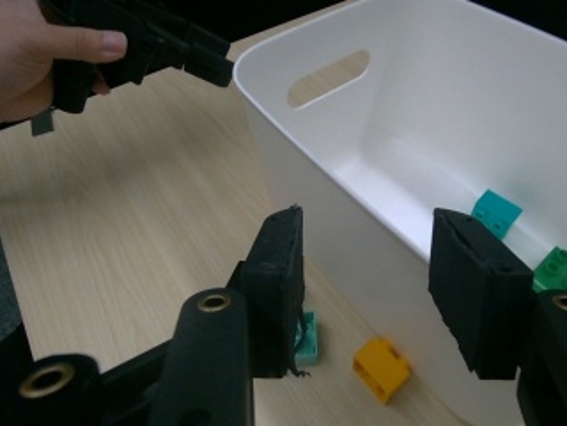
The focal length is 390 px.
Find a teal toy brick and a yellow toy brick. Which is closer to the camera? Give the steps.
Teal toy brick: at (495, 212), depth ≈ 29.9 cm
Yellow toy brick: at (381, 368), depth ≈ 23.8 cm
Compare the depths: 23.8 < 29.9
Closer: yellow toy brick
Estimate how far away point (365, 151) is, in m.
0.38
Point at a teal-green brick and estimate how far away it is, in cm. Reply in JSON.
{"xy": [309, 339], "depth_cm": 26.4}
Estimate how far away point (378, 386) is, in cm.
25.2
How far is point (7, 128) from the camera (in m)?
0.42
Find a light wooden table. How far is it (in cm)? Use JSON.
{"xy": [139, 240], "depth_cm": 33.3}
